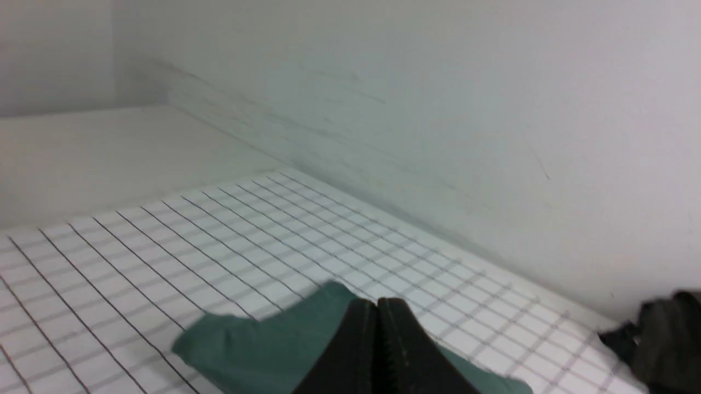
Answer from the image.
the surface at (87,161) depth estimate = 98.9 centimetres
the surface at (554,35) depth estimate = 70.7 centimetres
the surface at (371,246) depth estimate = 87.8 centimetres
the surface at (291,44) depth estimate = 103.0 centimetres
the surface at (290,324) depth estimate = 64.1 centimetres
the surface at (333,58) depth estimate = 97.7 centimetres
